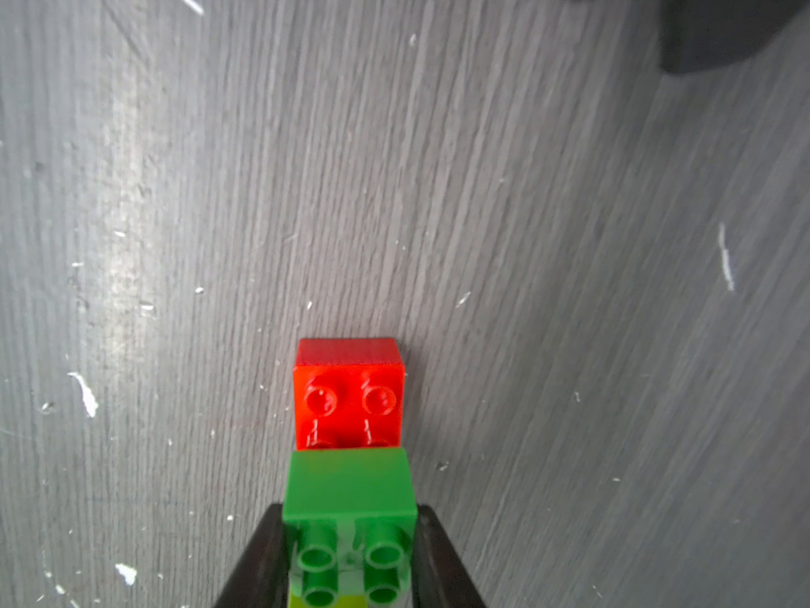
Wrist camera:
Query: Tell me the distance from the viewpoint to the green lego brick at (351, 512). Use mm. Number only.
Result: 84
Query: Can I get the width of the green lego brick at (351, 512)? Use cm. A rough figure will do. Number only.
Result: 3
